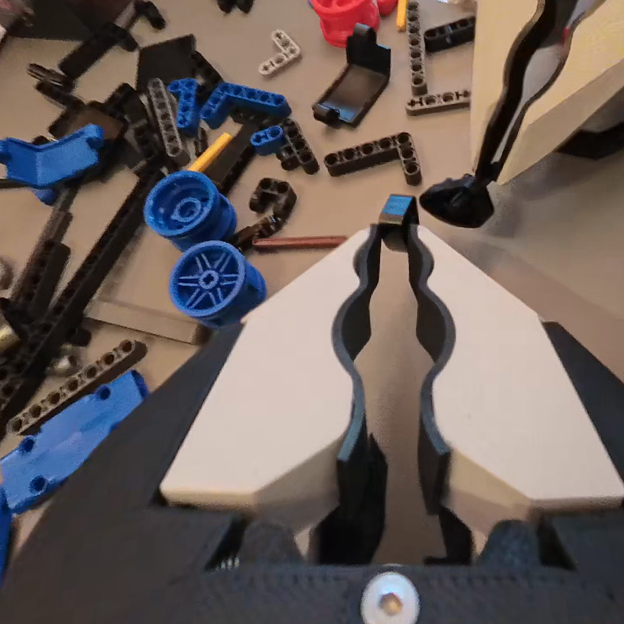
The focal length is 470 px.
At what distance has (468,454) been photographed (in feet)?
0.219

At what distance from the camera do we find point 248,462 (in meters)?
0.072

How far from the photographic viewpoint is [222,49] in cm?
25.7

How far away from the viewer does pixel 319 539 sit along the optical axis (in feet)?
0.520

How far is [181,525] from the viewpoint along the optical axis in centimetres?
6.6

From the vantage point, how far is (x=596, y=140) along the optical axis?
161mm

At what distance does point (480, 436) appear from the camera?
69mm

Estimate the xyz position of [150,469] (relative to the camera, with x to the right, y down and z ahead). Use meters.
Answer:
(-0.021, 0.022, 0.074)

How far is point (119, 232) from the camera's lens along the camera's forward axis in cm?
21.8

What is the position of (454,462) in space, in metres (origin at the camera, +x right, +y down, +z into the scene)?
(0.022, 0.022, 0.067)

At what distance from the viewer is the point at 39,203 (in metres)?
0.256

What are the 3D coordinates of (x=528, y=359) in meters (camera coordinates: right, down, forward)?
(0.040, 0.009, 0.080)
